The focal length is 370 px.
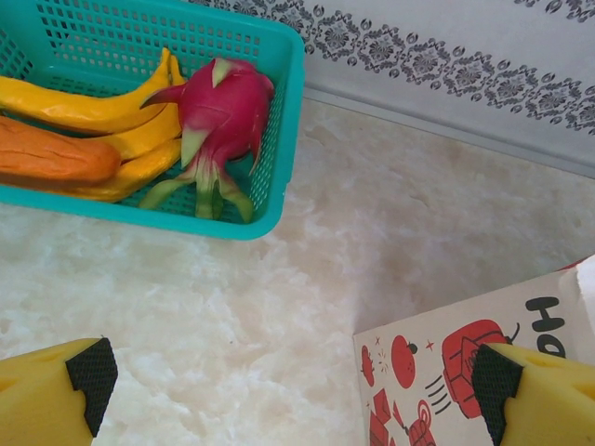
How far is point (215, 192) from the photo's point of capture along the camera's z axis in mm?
392

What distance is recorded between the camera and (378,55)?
0.47 meters

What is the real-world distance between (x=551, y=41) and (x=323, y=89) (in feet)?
0.90

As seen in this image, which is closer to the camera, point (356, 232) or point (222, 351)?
point (222, 351)

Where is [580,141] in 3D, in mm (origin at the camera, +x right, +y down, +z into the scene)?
(424, -124, 530)

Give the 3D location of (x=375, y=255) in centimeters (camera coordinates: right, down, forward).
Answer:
(9.8, 3.5, 42.8)

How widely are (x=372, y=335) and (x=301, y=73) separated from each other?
272 millimetres

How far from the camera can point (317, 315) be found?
39.0 centimetres

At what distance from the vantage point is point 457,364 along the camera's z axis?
21.2 centimetres

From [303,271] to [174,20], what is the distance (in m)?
0.32

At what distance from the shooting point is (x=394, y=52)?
46.6 centimetres

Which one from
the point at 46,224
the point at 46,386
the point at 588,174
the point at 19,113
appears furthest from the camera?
the point at 588,174

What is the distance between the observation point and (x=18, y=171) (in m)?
0.32

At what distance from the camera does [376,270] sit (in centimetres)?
42.1

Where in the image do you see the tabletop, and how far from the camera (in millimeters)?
(372, 232), 439 millimeters

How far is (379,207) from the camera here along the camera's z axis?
455mm

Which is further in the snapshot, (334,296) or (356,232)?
(356,232)

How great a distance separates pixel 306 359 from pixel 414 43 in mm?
395
